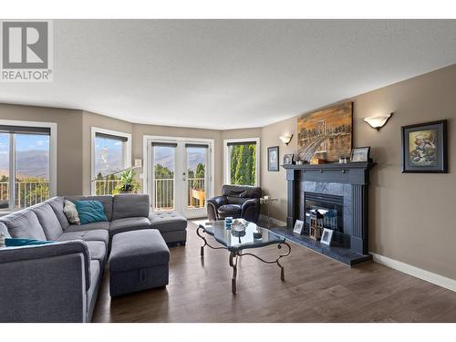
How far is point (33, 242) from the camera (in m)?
1.703
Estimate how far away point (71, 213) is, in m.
3.340
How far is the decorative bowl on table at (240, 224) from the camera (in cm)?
317.6
